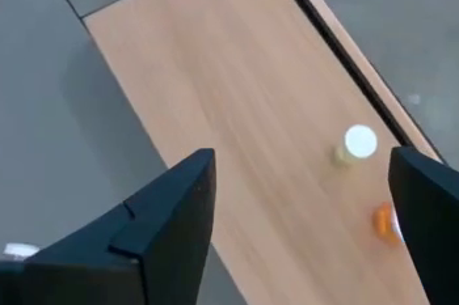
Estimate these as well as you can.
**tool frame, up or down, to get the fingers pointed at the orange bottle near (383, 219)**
Down.

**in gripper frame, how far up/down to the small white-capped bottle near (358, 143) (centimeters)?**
Down 9.8 centimeters.

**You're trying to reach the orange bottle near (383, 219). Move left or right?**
Right.

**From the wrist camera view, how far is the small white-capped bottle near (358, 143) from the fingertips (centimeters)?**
24.1 centimeters.

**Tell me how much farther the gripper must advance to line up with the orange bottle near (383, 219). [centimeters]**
22.0 centimeters.

